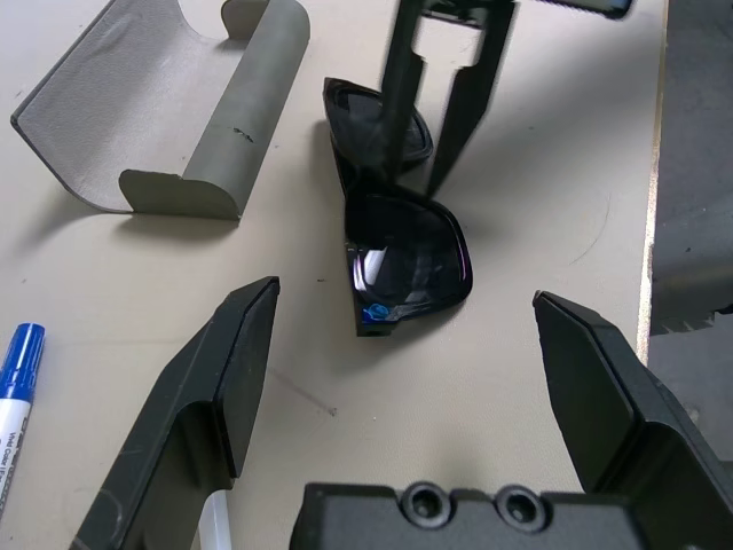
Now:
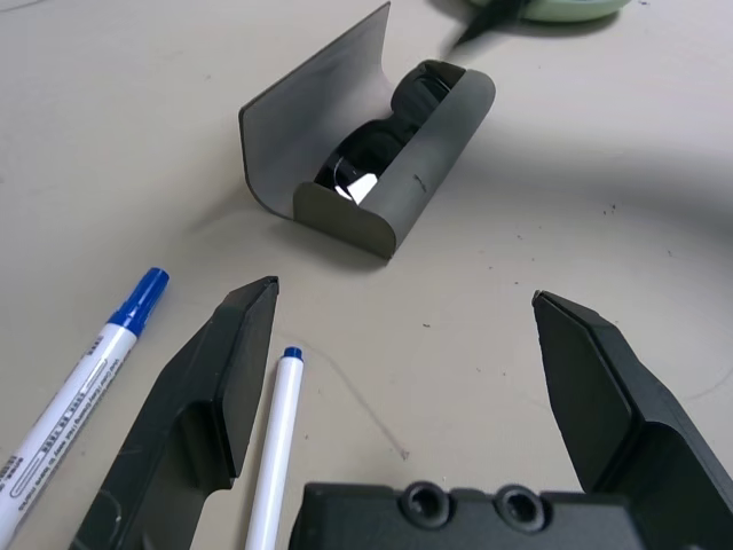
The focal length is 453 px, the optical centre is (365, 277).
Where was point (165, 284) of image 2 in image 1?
[42, 337]
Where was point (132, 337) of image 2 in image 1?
[23, 404]
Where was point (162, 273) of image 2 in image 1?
[33, 327]
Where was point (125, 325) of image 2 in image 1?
[9, 396]
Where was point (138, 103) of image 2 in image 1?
out of view
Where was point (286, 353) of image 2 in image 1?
hidden
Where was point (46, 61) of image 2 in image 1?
out of view
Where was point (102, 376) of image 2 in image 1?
[2, 456]
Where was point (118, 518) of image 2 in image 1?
on the gripper
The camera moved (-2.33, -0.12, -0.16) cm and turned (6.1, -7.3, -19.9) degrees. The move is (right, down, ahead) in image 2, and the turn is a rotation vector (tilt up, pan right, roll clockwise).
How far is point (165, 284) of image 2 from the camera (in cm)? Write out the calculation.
Same point in image 1: (42, 337)
Lens distortion: small
Without the rotation = (42, 337) rotated by (-6.1, 7.3, 19.9) degrees = (111, 282)
Shift in x = 111 - 165 = -54 px
Pixels from centre = 111 - 365 = -254 px
Depth = (focal length * move right - pixels from centre * move ahead) / shift = (453 * (-2.33) - (-254) * (-0.16)) / (-54) = (-1055.49 - 40.64) / (-54) = -1096.13 / (-54) = 20.3 cm
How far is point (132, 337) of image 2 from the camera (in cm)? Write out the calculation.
Same point in image 1: (23, 404)
Lens distortion: small
Without the rotation = (23, 404) rotated by (-6.1, 7.3, 19.9) degrees = (71, 335)
Shift in x = 71 - 132 = -61 px
Pixels from centre = 71 - 365 = -294 px
Depth = (focal length * move right - pixels from centre * move ahead) / shift = (453 * (-2.33) - (-294) * (-0.16)) / (-61) = (-1055.49 - 47.04) / (-61) = -1102.53 / (-61) = 18.1 cm
